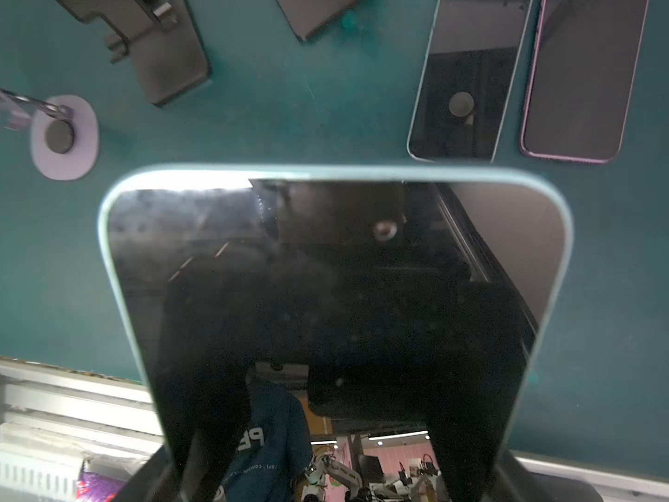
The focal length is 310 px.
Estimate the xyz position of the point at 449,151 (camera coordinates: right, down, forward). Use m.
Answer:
(0.098, -0.079, 0.265)

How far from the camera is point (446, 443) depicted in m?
0.07

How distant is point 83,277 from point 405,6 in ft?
1.31

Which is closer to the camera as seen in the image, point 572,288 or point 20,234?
point 572,288

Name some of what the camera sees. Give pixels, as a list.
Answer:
- phone [333, 267]

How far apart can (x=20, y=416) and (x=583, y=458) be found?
0.56m

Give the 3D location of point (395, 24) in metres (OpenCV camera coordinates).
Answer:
(0.053, -0.185, 0.271)

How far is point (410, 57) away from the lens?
0.27 m

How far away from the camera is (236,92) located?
29.5cm

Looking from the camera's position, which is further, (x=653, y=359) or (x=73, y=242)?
(x=73, y=242)

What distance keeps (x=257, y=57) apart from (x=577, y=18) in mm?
265

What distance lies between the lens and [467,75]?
0.26 m

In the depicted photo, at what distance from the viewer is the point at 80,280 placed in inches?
12.95

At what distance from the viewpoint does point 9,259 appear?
34.2 centimetres

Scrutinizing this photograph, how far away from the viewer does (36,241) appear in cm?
33.6

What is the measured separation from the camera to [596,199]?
0.25 metres

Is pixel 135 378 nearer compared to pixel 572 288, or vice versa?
pixel 572 288

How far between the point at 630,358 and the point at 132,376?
45.2cm
